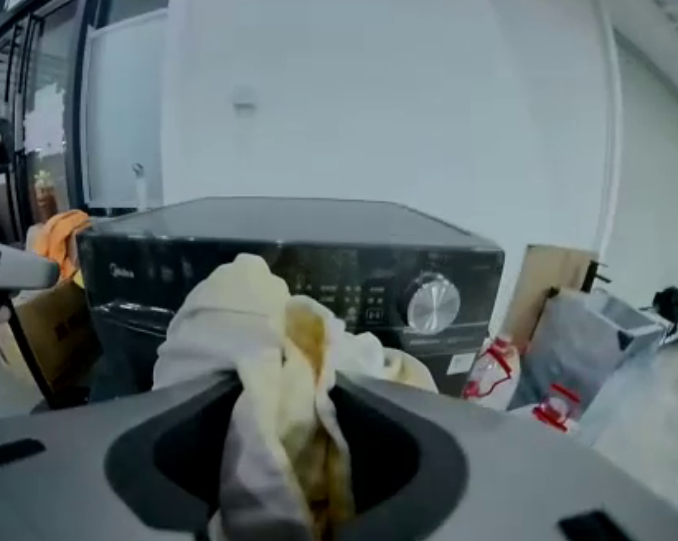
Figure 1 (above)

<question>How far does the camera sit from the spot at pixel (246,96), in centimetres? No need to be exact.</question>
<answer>79</answer>
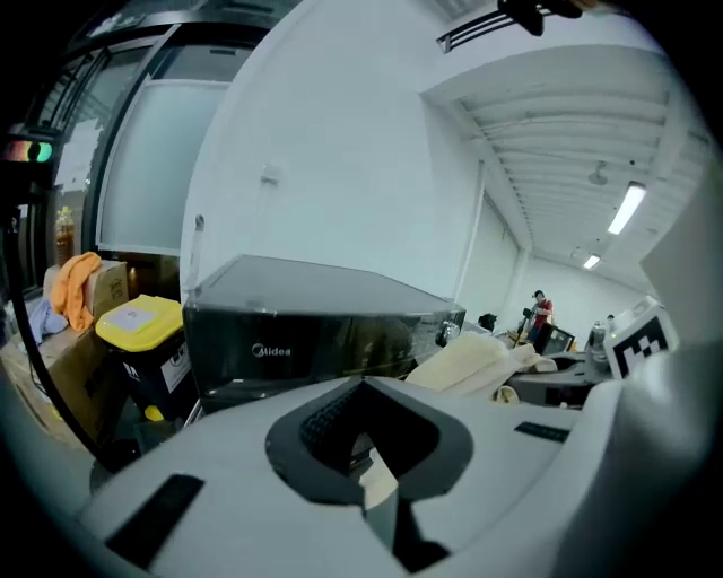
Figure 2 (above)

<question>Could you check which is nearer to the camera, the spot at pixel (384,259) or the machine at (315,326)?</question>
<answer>machine at (315,326)</answer>
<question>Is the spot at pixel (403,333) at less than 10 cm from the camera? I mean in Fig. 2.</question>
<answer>no</answer>
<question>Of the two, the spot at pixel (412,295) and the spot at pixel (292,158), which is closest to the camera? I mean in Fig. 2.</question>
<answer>spot at pixel (412,295)</answer>
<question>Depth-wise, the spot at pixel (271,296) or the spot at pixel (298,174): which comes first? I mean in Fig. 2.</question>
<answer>spot at pixel (271,296)</answer>
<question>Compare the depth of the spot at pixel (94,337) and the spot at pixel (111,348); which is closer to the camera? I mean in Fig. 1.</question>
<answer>spot at pixel (111,348)</answer>
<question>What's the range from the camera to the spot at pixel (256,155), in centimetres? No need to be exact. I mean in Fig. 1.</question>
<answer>88</answer>
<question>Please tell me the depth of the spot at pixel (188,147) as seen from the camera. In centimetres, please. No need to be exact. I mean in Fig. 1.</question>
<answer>84</answer>
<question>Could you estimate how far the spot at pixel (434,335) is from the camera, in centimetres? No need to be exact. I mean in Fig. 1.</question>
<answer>30</answer>
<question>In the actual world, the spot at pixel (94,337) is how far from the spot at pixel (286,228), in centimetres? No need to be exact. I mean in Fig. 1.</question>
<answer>139</answer>
